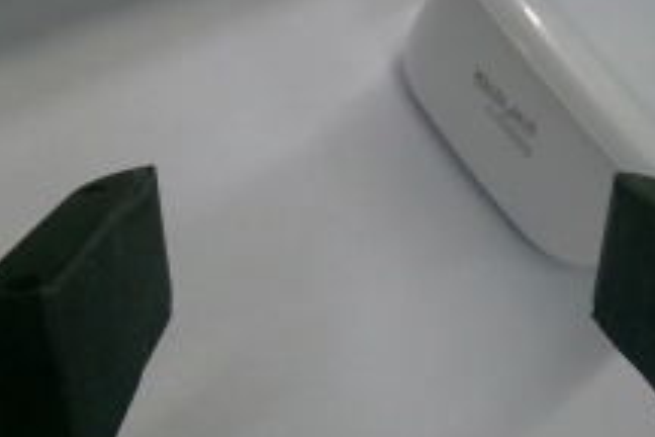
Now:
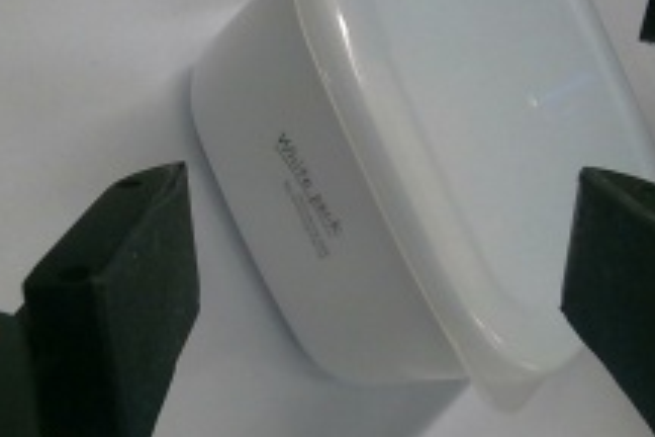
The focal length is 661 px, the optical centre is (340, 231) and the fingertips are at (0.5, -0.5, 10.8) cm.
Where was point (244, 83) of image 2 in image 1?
[440, 42]
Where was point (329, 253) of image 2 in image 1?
[532, 151]
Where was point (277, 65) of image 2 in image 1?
[461, 19]
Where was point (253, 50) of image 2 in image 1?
[442, 15]
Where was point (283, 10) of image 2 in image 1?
out of view
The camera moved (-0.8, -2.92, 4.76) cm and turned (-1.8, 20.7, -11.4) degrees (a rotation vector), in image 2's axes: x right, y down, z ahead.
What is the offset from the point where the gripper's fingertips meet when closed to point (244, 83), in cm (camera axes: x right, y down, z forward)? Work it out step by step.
Same point in image 1: (440, 42)
Lens distortion: small
With the camera's turn undone = (440, 42) rotated by (1.8, -20.7, 11.4) degrees = (238, 19)
Shift in y = 19 - 83 = -64 px
Pixels from centre = 19 - 231 = -212 px
Depth = (focal length * move down - pixels from centre * move ahead) / shift = (661 * (-2.92) - (-212) * 4.76) / (-64) = (-1930.12 - (-1009.12)) / (-64) = -921 / (-64) = 14.4 cm
Right of the camera = (x - centre x) * depth / focal length = (244 - 340) * 14.4 / 661 = -2.1 cm
Down from the camera = (y - centre y) * depth / focal length = (83 - 231) * 14.4 / 661 = -3.2 cm
Offset = (right, down, depth) - fingertips = (-2.1, -3.2, 14.4) - (0.5, -0.5, 10.8) = (-2.6, -2.7, 3.6) cm
Between the fingers? no
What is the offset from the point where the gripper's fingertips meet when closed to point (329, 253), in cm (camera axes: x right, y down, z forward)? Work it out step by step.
Same point in image 1: (532, 151)
Lens distortion: small
With the camera's turn undone = (532, 151) rotated by (1.8, -20.7, 11.4) degrees = (303, 148)
Shift in y = 148 - 253 = -105 px
Pixels from centre = 148 - 231 = -83 px
Depth = (focal length * move down - pixels from centre * move ahead) / shift = (661 * (-2.92) - (-83) * 4.76) / (-105) = (-1930.12 - (-395.08)) / (-105) = -1535.04 / (-105) = 14.6 cm
Right of the camera = (x - centre x) * depth / focal length = (329 - 340) * 14.6 / 661 = -0.2 cm
Down from the camera = (y - centre y) * depth / focal length = (253 - 231) * 14.6 / 661 = 0.5 cm
Offset = (right, down, depth) - fingertips = (-0.2, 0.5, 14.6) - (0.5, -0.5, 10.8) = (-0.7, 1.0, 3.8) cm
Between the fingers? no
